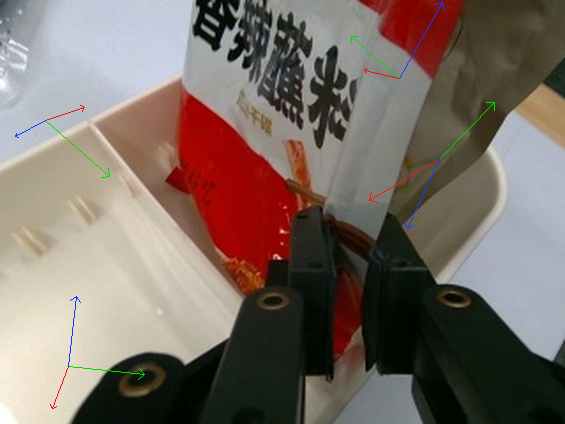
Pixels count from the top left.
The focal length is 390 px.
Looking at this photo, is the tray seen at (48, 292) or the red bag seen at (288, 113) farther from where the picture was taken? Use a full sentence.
In terms of distance to the camera, between the tray seen at (48, 292) and the red bag seen at (288, 113) the larger belongs to the tray.
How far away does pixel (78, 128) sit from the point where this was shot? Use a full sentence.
Pixel (78, 128) is at a depth of 164mm.
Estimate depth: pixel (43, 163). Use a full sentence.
The picture puts pixel (43, 163) at a depth of 162mm.
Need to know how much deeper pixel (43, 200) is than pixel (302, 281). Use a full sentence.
Depth-wise, pixel (43, 200) exceeds pixel (302, 281) by 101mm.
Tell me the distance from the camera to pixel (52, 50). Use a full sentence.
From the lens, pixel (52, 50) is about 249mm away.
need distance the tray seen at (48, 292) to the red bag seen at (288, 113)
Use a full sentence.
The estimated distance from the red bag seen at (288, 113) to the tray seen at (48, 292) is 150mm.
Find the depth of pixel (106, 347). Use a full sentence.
The range from the camera to pixel (106, 347) is 175mm.
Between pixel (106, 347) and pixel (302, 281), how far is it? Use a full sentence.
distance from pixel (302, 281) to pixel (106, 347) is roughly 139mm
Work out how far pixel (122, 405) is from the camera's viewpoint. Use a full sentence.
Seen from the camera, pixel (122, 405) lies at a depth of 52mm.
